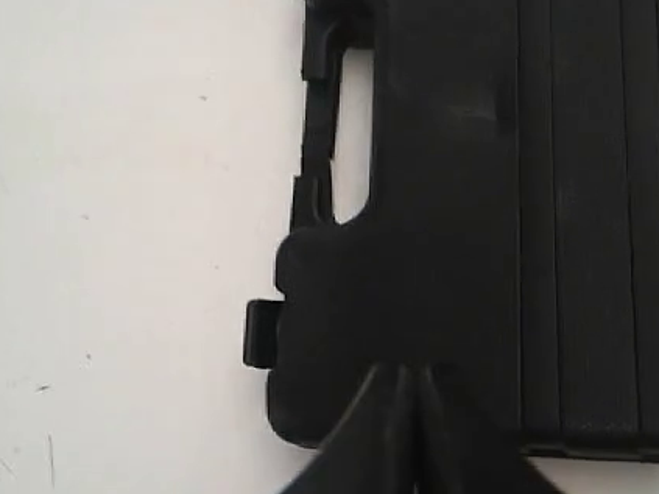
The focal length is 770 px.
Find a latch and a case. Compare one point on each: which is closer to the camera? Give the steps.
Latch: pixel (260, 334), depth: about 31.3 cm
Case: pixel (606, 142), depth: about 28.3 cm
Depths: 28.3 < 31.3
Closer to the camera: case
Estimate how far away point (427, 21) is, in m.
0.310
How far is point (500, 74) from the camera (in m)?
0.297
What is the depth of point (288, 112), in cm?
39.0
